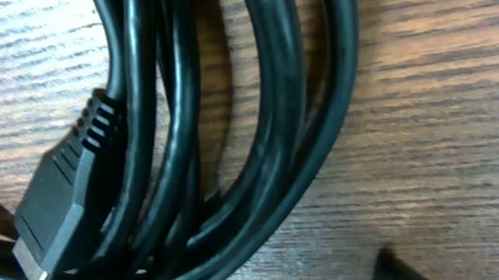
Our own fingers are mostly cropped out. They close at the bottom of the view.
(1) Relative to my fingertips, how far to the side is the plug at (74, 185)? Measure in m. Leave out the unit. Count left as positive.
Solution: +0.04
